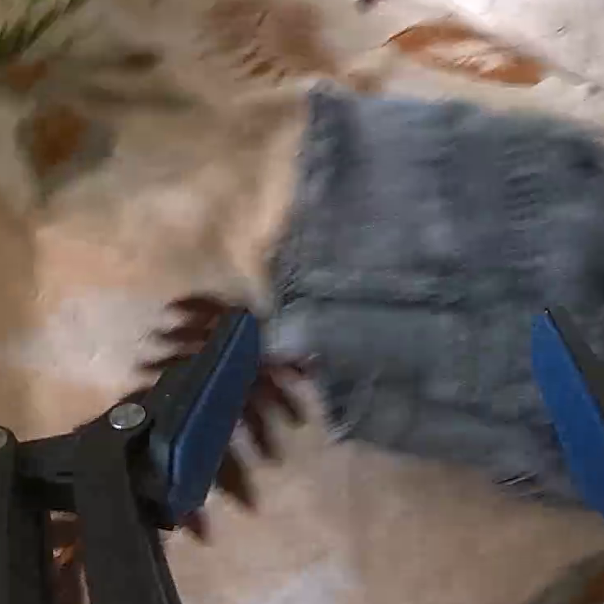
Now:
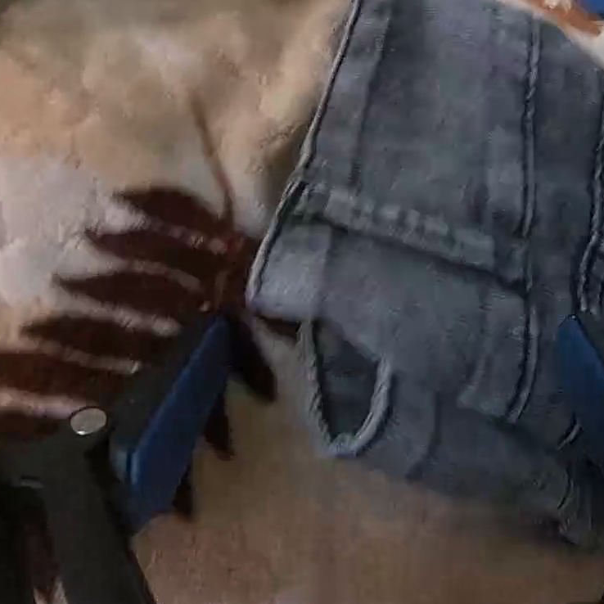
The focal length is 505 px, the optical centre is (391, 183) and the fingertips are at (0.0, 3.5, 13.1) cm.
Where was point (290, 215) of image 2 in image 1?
[286, 294]
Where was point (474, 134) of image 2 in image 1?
[410, 208]
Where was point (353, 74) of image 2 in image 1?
[313, 187]
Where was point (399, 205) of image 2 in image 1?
[362, 271]
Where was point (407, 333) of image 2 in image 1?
[378, 356]
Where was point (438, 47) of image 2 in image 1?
[373, 151]
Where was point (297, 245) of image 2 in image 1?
[293, 313]
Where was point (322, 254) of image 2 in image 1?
[311, 316]
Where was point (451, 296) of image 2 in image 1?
[407, 324]
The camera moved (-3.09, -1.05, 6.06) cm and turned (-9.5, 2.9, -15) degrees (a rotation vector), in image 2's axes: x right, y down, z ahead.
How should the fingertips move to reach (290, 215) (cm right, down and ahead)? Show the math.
In image 1: (286, 294)
Lens distortion: too large to triangulate
Depth by eye: about 13.0 cm
Right of the camera = (x - centre x) * depth / focal length = (290 - 391) * 13.0 / 505 = -2.6 cm
Down from the camera = (y - centre y) * depth / focal length = (215 - 183) * 13.0 / 505 = 0.8 cm
From the fingertips = (right, down, depth) - fingertips = (-2.6, 0.8, 13.0) - (0.0, 3.5, 13.1) = (-2.6, -2.7, -0.1) cm
If I closed now, would that point be between the fingertips? no
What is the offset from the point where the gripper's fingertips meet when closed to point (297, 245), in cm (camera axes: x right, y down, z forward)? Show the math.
In image 1: (293, 313)
Lens distortion: too large to triangulate
Depth by eye: about 12.9 cm
Right of the camera = (x - centre x) * depth / focal length = (297 - 391) * 12.9 / 505 = -2.4 cm
Down from the camera = (y - centre y) * depth / focal length = (245 - 183) * 12.9 / 505 = 1.6 cm
From the fingertips = (right, down, depth) - fingertips = (-2.4, 1.6, 12.9) - (0.0, 3.5, 13.1) = (-2.4, -1.9, -0.2) cm
If I closed now, would that point be between the fingertips? no
